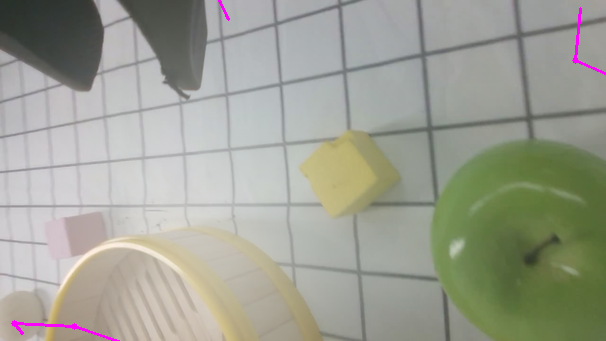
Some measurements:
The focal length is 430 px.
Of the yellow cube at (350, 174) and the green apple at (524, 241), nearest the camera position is the green apple.
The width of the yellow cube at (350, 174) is 4.6 cm.
